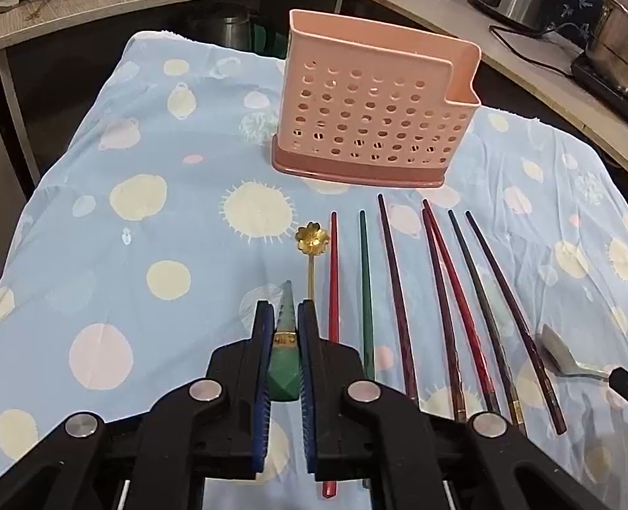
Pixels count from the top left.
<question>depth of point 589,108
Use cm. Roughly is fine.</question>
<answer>approximately 64 centimeters</answer>
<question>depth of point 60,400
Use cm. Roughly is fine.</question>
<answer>approximately 22 centimeters</answer>
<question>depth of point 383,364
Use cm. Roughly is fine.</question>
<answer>approximately 29 centimeters</answer>
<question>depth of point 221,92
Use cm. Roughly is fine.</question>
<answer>approximately 43 centimeters</answer>
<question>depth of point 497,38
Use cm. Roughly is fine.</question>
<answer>approximately 75 centimeters</answer>
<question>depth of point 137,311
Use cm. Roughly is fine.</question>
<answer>approximately 27 centimeters</answer>
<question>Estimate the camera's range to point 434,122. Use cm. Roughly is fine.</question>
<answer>approximately 35 centimeters</answer>
